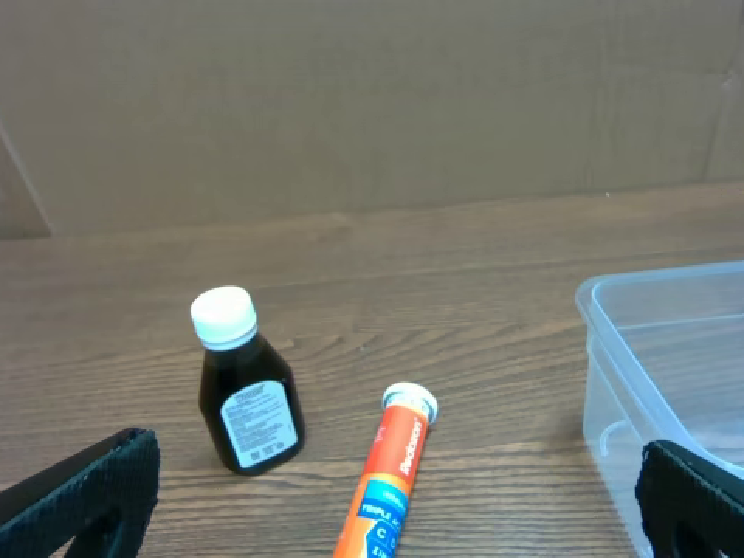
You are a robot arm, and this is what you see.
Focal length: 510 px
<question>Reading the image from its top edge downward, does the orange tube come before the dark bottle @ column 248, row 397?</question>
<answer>No</answer>
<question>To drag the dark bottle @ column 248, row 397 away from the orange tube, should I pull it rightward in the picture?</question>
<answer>No</answer>
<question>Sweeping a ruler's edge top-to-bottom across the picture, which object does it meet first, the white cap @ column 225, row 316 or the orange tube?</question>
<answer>The white cap</answer>
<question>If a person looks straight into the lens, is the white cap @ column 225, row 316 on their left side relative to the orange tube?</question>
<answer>No</answer>
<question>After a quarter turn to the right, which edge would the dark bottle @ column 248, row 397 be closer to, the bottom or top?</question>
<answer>Top</answer>
